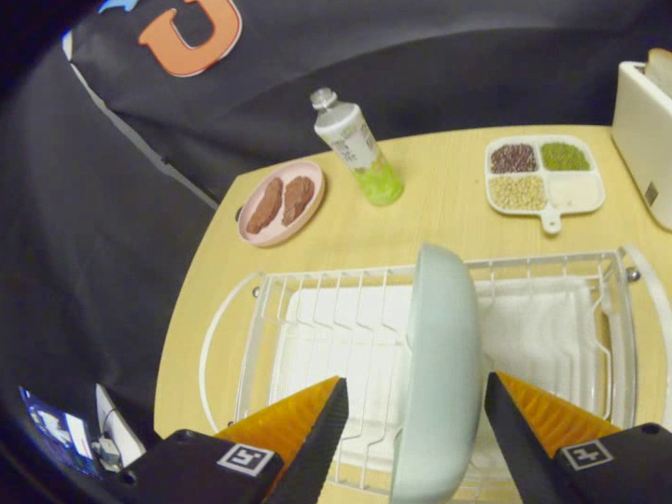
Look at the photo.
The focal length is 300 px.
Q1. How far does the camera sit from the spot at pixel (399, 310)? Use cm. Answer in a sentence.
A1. The distance from the camera to the spot at pixel (399, 310) is 33.4 cm.

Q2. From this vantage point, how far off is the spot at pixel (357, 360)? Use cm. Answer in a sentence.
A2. The estimated depth of the spot at pixel (357, 360) from the camera is 32.7 cm.

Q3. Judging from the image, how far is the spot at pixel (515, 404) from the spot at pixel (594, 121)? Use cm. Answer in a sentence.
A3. A string stretched from the spot at pixel (515, 404) to the spot at pixel (594, 121) would measure 62.9 cm.

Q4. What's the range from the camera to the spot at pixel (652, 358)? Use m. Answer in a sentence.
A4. The z-distance from the camera to the spot at pixel (652, 358) is 0.150 m.

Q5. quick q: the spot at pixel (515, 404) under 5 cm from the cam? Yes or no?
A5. No.

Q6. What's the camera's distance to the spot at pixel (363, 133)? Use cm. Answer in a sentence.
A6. Relative to the camera, the spot at pixel (363, 133) sits at a depth of 34.4 cm.

